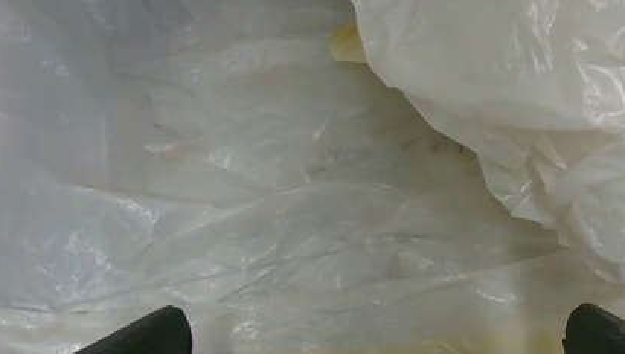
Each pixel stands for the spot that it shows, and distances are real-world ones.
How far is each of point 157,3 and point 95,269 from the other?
10.1 cm

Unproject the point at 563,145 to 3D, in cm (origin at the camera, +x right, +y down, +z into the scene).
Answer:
(4.6, -0.6, 11.8)

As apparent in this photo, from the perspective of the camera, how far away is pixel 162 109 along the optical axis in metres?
0.24

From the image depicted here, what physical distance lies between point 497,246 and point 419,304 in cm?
3.1

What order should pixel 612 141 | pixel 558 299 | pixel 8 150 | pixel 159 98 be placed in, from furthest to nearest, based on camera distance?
pixel 159 98 → pixel 8 150 → pixel 558 299 → pixel 612 141

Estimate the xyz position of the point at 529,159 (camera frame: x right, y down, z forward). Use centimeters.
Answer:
(4.3, -0.3, 12.8)

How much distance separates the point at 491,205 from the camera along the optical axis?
0.681 feet

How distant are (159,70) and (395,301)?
4.65 inches

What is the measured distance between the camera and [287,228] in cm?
21.1

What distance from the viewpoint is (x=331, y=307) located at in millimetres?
198

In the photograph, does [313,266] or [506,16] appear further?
[313,266]

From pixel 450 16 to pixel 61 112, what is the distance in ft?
0.44

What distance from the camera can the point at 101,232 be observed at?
21.4 centimetres

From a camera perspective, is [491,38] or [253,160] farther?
[253,160]

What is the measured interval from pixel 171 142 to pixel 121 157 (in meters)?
0.02

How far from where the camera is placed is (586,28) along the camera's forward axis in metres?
0.11

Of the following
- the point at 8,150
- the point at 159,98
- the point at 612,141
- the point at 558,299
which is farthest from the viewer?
the point at 159,98

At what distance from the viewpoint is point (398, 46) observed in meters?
0.14

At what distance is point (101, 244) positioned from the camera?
212 millimetres

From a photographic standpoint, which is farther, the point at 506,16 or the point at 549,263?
the point at 549,263

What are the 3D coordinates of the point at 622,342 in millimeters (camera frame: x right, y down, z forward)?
(55, 29, 110)

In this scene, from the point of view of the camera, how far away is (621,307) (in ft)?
0.61

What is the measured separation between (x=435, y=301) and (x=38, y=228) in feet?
0.41
